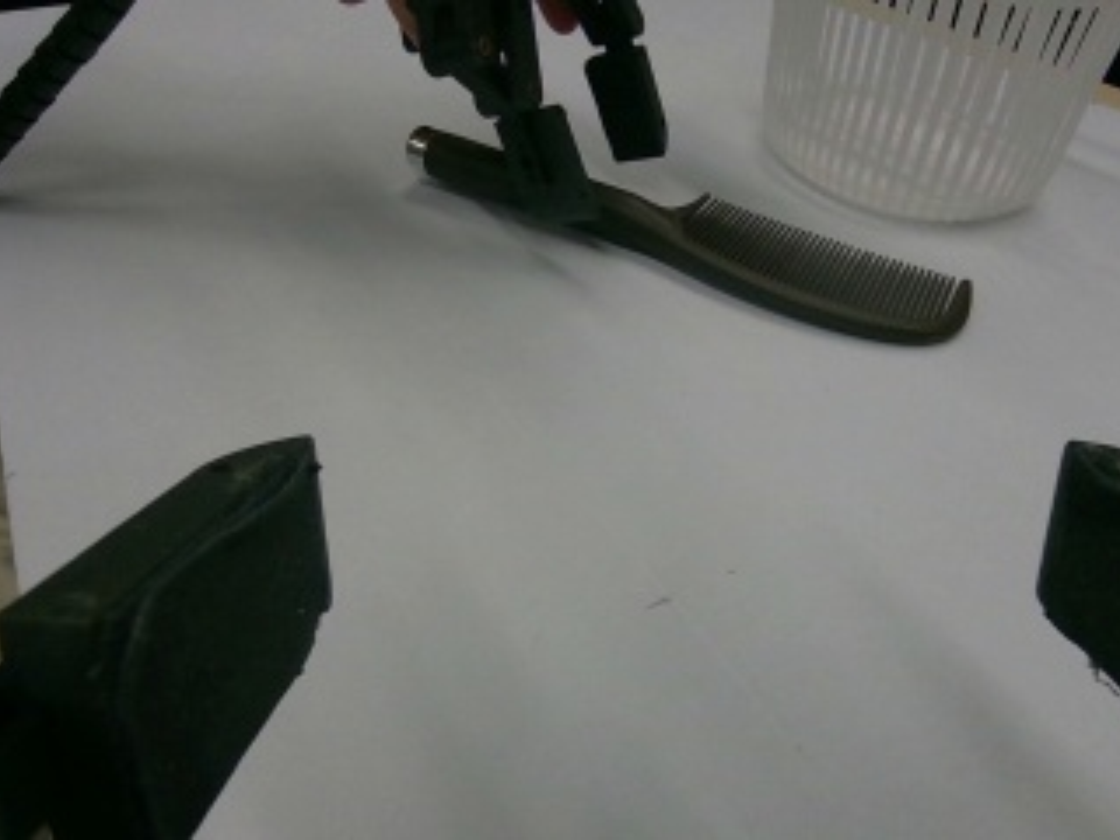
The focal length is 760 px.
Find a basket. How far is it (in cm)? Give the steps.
Pixel: (925, 92)
Edges: (764, 110), (1083, 110)
Apparent size = 1083 − 764 = 319 px
Actual size ≈ 12.0 cm
Distance = focal length × actual size ÷ apparent size = 760 × 12.0 ÷ 319 = 28.6 cm
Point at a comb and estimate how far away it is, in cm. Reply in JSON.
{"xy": [848, 288], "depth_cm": 25.6}
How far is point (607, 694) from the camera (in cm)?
15.5
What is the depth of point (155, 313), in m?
0.244
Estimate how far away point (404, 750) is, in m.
0.145
